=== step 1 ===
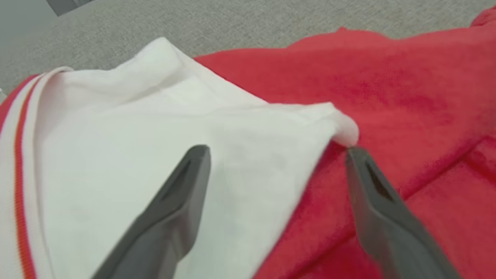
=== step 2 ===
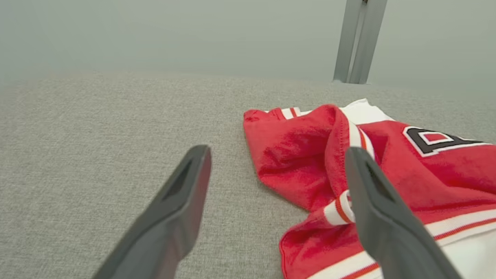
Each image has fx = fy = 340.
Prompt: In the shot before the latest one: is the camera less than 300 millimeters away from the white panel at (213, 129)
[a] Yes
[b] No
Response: a

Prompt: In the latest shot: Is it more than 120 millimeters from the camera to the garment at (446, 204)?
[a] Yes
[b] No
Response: a

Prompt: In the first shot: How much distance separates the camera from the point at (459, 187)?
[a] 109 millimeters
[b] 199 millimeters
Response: a

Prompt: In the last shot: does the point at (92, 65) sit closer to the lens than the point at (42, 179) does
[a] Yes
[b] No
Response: b

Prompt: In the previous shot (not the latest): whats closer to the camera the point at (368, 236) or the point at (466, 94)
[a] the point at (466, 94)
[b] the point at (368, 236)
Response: b

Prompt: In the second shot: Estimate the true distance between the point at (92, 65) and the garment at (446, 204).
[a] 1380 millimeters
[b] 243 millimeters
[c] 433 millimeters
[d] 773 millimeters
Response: d

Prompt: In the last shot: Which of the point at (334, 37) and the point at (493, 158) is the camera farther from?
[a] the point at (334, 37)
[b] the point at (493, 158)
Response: a

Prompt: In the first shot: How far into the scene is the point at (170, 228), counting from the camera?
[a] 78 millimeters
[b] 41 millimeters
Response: a

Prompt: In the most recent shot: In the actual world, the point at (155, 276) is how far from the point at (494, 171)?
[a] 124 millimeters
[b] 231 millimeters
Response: b

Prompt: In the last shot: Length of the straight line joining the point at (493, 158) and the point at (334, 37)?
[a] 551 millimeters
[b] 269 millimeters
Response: a

